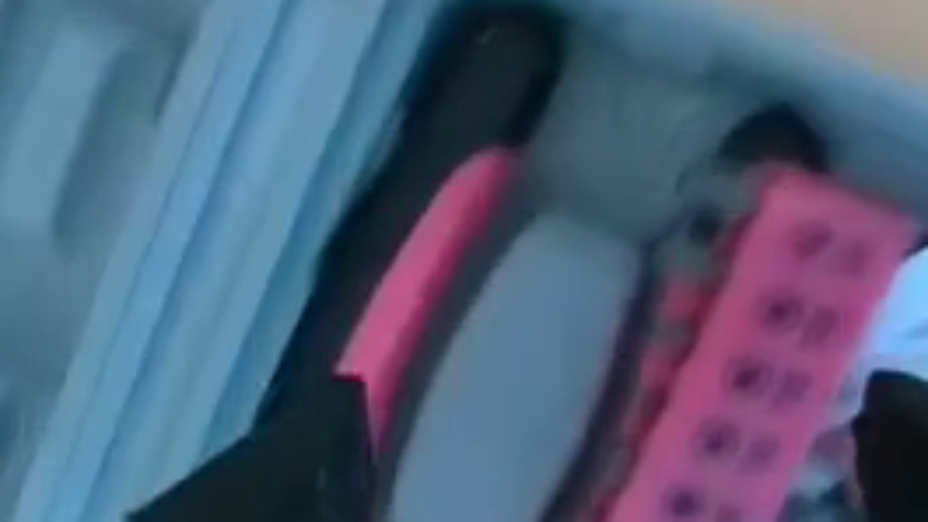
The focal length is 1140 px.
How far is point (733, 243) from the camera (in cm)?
13.0
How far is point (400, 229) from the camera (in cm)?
14.7
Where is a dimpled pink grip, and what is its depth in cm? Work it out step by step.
Position in the image: (821, 250)
Edges: (680, 370), (812, 434)
Apparent span = sqrt((812 - 680)^2 + (434 - 370)^2) = 147 px
Actual span: about 1.6 cm
Depth = focal length * actual span / apparent span = 1140 * 1.6 / 147 = 12.4 cm
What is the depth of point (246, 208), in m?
0.154
